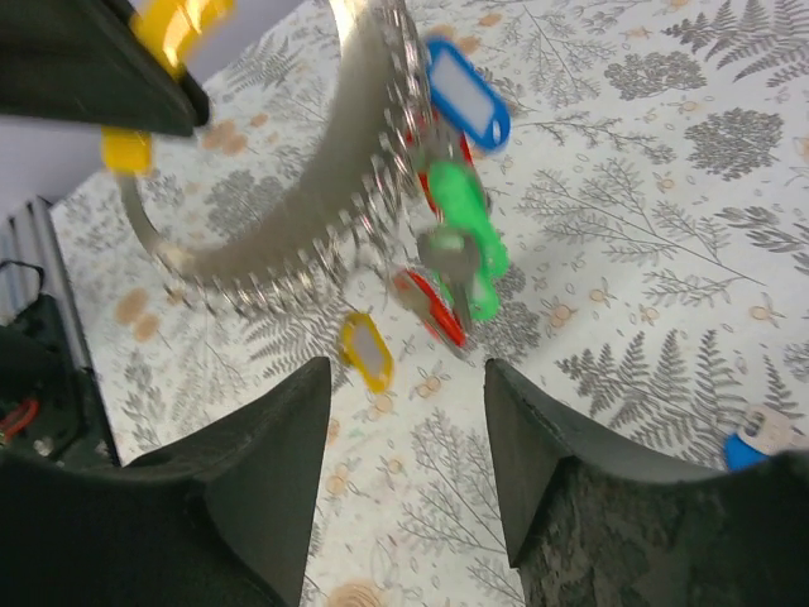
Estimate the distance between the fingertips and the blue tagged key near (464, 98). (Unit: centimeters) Leave out the unit.
8.9
Horizontal alignment with the yellow grip near (170, 28) requires moving which way, left or right?
left
Looking down the gripper's axis, how far ahead of the tips is the yellow grip near (170, 28), in centimeters? Leave out the unit.
8.7
